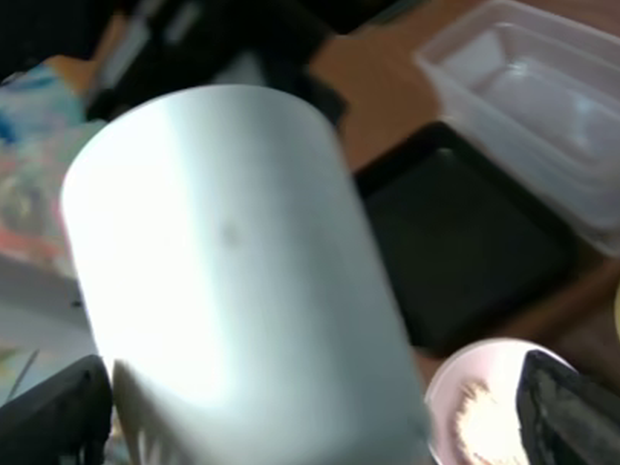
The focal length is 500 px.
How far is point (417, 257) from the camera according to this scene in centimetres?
55.0

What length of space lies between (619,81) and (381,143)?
11.87 inches

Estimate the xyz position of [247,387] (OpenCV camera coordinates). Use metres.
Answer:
(-0.010, 0.026, 0.083)

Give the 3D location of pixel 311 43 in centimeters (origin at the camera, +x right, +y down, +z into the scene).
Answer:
(0.1, -7.1, 18.4)

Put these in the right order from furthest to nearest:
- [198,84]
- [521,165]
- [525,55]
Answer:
[525,55], [521,165], [198,84]

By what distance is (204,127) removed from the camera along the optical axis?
0.10 meters

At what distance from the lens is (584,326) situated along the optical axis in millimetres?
419

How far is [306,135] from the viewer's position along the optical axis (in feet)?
0.37

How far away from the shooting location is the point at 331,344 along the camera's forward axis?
8.8 cm

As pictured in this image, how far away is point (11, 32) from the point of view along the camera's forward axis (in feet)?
0.72

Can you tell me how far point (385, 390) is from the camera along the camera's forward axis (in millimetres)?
90

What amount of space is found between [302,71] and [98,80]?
75 millimetres

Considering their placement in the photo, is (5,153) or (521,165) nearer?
(521,165)

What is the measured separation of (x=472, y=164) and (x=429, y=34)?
1.147ft

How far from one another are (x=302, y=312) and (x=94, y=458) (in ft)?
0.16

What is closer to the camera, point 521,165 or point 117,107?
point 117,107

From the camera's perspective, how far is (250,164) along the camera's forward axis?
0.331ft

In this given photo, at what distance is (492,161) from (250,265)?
502 mm

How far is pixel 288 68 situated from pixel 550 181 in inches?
14.87

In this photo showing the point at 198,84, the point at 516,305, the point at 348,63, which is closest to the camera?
the point at 198,84

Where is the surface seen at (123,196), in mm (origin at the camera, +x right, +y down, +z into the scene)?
(-37, -7, 98)

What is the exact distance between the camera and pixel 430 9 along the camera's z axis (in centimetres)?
87.7
